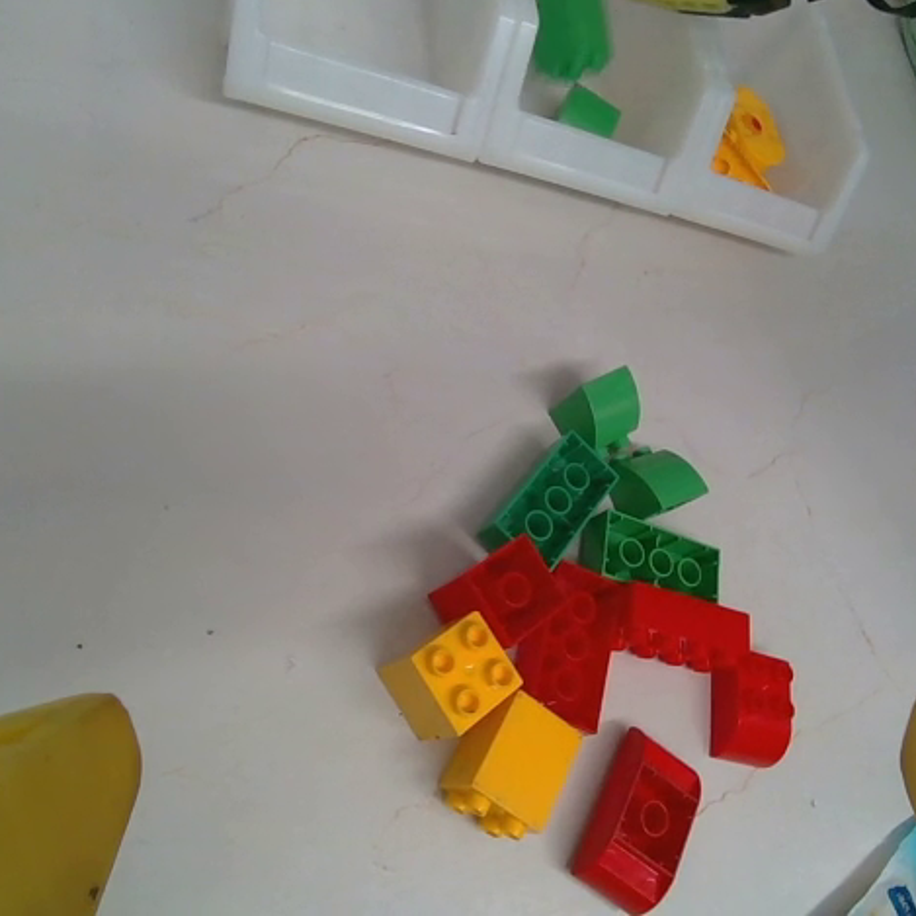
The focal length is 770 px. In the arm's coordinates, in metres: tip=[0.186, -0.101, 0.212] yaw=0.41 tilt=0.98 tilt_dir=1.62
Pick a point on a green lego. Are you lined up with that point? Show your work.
Green lego: pixel (563, 495)
Where the gripper would land if lowered vertically: (241, 779)
Offset right in the picture: about 0.114 m
Offset up in the picture: about 0.113 m
Picture right, in the arm's axes = (cos(yaw), sin(yaw)) = (cos(0.41), sin(0.41)) = (0.917, 0.399)
Picture up, in the arm's axes = (-sin(yaw), cos(yaw)) = (-0.399, 0.917)
Move = offset right * picture right + offset up * picture up = 0.114 * (0.917, 0.399) + 0.113 * (-0.399, 0.917) = (0.059, 0.149) m
Target = tip + move = (0.186, -0.101) + (0.059, 0.149) = (0.245, 0.048) m
Length of the move = sqrt(0.059^2 + 0.149^2) = 0.160 m
Lined up (within 0.02 m)? 0.160 >= 0.02, so no
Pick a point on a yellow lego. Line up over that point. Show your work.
Yellow lego: pixel (446, 686)
Where the gripper would land if lowered vertically: (241, 779)
Offset right in the picture: about 0.057 m
Offset up in the picture: about 0.029 m
Picture right, in the arm's axes = (cos(yaw), sin(yaw)) = (cos(0.41), sin(0.41)) = (0.917, 0.399)
Picture up, in the arm's axes = (-sin(yaw), cos(yaw)) = (-0.399, 0.917)
Move = offset right * picture right + offset up * picture up = 0.057 * (0.917, 0.399) + 0.029 * (-0.399, 0.917) = (0.041, 0.049) m
Target = tip + move = (0.186, -0.101) + (0.041, 0.049) = (0.227, -0.052) m
Length of the move = sqrt(0.041^2 + 0.049^2) = 0.064 m
Lined up already (within 0.02 m)? 0.064 >= 0.02, so no
